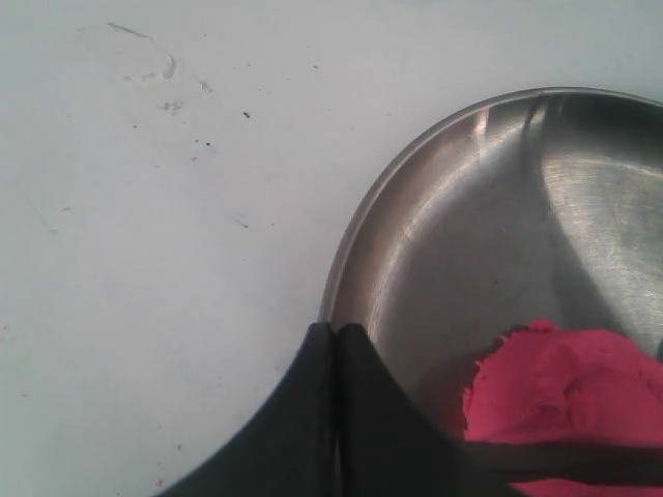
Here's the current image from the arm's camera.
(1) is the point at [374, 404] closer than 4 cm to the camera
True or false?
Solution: False
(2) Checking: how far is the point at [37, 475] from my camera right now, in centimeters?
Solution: It's about 12.8 cm away.
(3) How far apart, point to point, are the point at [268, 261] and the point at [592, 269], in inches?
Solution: The distance is about 4.7 in.
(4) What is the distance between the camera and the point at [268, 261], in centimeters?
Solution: About 16.8 cm from the camera.
